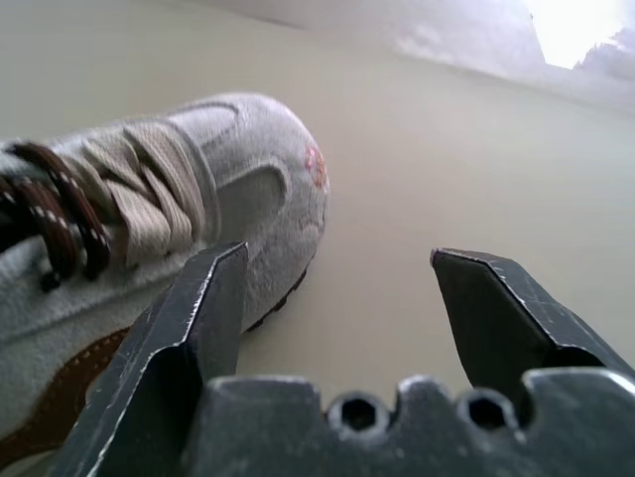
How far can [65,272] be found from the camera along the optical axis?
3.32 inches

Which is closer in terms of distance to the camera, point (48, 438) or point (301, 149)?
point (48, 438)

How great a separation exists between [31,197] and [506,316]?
100 millimetres

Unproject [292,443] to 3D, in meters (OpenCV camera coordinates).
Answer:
(-0.003, 0.027, 0.050)

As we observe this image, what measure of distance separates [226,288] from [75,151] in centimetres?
5.5

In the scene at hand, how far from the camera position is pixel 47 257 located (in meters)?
0.09

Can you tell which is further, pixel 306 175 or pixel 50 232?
pixel 306 175

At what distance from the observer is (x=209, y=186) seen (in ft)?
0.38

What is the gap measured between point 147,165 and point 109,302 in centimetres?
3.8

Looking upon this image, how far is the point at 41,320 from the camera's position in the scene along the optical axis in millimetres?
87

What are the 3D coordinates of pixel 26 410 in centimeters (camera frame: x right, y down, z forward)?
(-6.5, 3.9, 8.8)

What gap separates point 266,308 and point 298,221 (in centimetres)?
3.2

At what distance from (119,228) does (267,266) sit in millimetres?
53

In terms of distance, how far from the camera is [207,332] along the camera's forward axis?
6.9 cm

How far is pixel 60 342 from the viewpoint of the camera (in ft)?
0.30

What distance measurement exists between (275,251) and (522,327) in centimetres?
8.3

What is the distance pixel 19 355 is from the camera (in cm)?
8.6

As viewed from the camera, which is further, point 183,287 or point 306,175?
point 306,175

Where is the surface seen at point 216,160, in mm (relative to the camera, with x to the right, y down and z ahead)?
(-29, -23, 117)

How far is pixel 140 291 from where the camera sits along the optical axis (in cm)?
9.8

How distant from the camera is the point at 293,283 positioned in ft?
0.46
